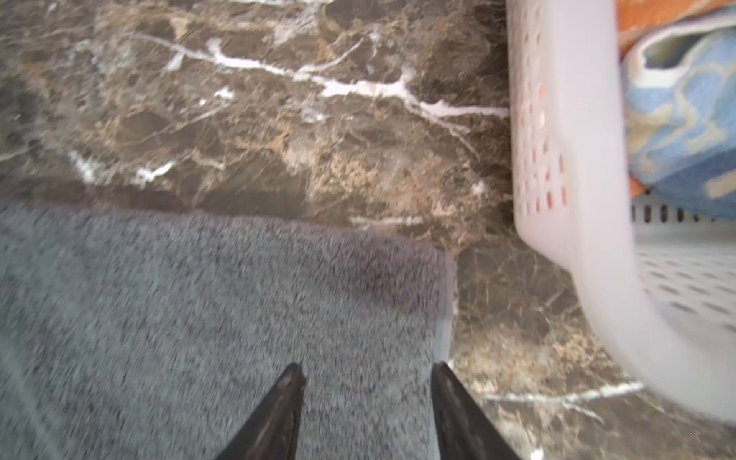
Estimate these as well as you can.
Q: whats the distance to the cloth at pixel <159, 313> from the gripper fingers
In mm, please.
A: 152 mm.
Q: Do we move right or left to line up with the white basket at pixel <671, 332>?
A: Right.
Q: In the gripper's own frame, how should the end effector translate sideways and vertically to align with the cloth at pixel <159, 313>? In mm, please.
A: 133 mm to the left, then 33 mm down.
